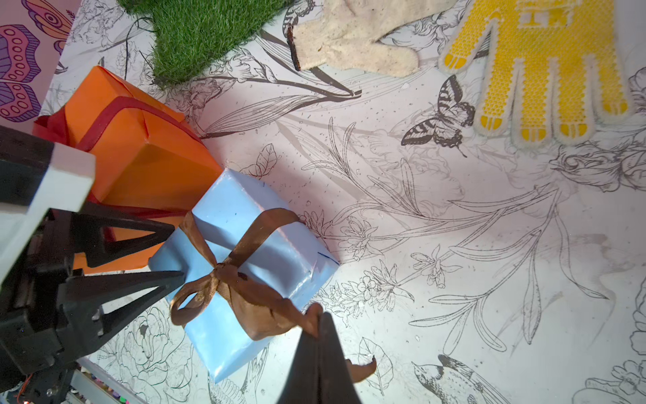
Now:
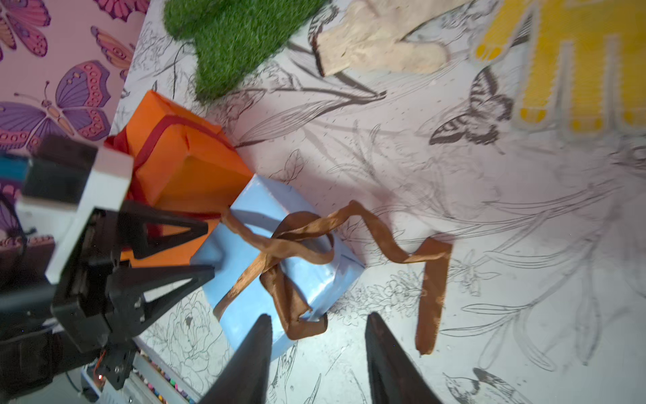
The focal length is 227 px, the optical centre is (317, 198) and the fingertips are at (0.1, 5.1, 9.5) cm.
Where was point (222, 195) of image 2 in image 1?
[186, 189]
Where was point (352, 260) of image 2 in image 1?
[327, 257]
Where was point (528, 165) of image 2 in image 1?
[486, 168]
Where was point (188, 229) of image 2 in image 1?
[153, 233]
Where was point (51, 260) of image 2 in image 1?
out of view
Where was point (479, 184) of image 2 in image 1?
[445, 184]
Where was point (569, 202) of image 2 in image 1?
[519, 201]
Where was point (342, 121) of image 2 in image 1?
[318, 117]
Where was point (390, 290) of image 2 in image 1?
[363, 285]
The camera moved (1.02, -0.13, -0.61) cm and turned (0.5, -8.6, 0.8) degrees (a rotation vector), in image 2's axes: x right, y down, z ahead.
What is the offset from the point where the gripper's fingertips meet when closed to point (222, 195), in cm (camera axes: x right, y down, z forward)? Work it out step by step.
In image 1: (186, 189)
Lens distortion: small
Without the rotation = (186, 189) rotated by (-0.5, 8.6, -0.8) degrees = (228, 193)
Disparity in x = 228 − 222 = 6 px, too small to triangulate
Depth by eye ≈ 31.4 cm
Right of the camera = (x − centre x) × depth / focal length = (222 − 317) × 31.4 / 227 = -13.1 cm
Down from the camera = (y − centre y) × depth / focal length = (195 − 198) × 31.4 / 227 = -0.4 cm
Offset = (right, down, depth) − fingertips = (-13.1, -0.4, 31.4) − (0.1, 5.1, 9.5) = (-13.2, -5.5, 21.9) cm
Between the fingers? no
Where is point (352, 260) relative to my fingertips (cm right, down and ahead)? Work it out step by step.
In image 1: (327, 257)
Lens distortion: small
Without the rotation = (327, 257) rotated by (-0.5, 8.6, -0.8) degrees = (363, 260)
Disparity in x = 363 − 352 = 11 px
Pixels from centre = 363 − 317 = 46 px
Depth = (focal length × move right − pixels from centre × move ahead) / disparity = (227 × 1.02 − 46 × (-0.61)) / 11 = (231.54 − (-28.06)) / 11 = 259.6 / 11 = 23.6 cm
Right of the camera ≈ 3.6 cm
Down from the camera ≈ 6.1 cm
Offset = (right, down, depth) − fingertips = (3.6, 6.1, 23.6) − (0.1, 5.1, 9.5) = (3.5, 1.0, 14.1) cm
Between the fingers? no
